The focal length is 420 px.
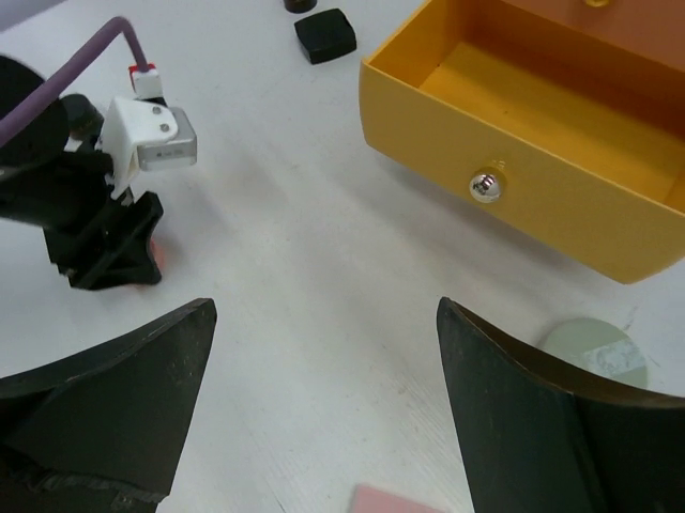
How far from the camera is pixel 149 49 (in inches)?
22.09

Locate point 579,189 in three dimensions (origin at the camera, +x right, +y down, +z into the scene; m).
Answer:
(0.133, -0.041, 0.234)

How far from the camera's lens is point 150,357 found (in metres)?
0.101

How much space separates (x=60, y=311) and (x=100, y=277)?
0.101 metres

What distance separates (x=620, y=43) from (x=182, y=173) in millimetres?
411

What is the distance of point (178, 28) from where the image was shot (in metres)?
0.574

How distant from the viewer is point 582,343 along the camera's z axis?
326mm

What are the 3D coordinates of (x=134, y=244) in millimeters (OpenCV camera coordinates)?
(-169, -15, 338)

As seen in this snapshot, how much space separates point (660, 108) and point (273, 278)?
350 millimetres

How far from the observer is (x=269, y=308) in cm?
39.2

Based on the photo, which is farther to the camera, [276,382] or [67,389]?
[276,382]

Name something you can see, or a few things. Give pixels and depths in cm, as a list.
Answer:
- grey-green compact (594, 353): 32.2 cm

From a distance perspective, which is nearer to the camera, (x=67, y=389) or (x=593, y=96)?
(x=67, y=389)

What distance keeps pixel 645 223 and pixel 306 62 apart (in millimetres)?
433

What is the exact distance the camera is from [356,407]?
13.70 inches

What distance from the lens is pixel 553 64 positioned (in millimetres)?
350

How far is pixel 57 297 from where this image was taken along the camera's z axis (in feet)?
1.364

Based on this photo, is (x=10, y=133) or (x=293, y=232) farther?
(x=293, y=232)
